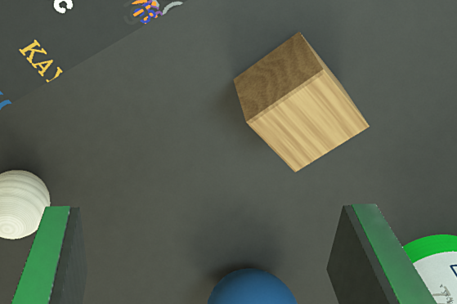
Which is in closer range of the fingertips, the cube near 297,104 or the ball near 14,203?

the cube

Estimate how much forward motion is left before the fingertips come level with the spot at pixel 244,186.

The spot at pixel 244,186: 0.164 m.

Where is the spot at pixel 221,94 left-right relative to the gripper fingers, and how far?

Should be 0.024 m to the right.

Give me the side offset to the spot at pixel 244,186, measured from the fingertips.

My estimate is 0.043 m to the right.

